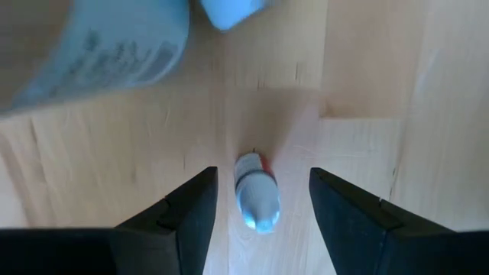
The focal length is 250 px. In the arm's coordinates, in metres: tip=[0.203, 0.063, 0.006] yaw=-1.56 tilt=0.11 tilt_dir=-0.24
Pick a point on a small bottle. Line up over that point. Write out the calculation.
Small bottle: at (256, 192)
Going straight down, the gripper lands at: (267, 178)
Error right in the picture ≈ -0.005 m
Error up in the picture ≈ -0.001 m
Picture right, in the arm's axes = (cos(yaw), sin(yaw)) = (cos(-1.56), sin(-1.56)) = (0.011, -1.000)
Picture up, in the arm's axes = (-sin(yaw), cos(yaw)) = (1.000, 0.011)
Move = error right × picture right + error up × picture up = -0.005 × (0.011, -1.000) + (-0.001) × (1.000, 0.011) = (-0.001, 0.005) m
Goal = tip + move = (0.203, 0.063) + (-0.001, 0.005) = (0.202, 0.068) m
Length of the move = √((-0.001)² + 0.005²) = 0.005 m
Lined up already (within 0.02 m)? 0.005 < 0.02, so yes
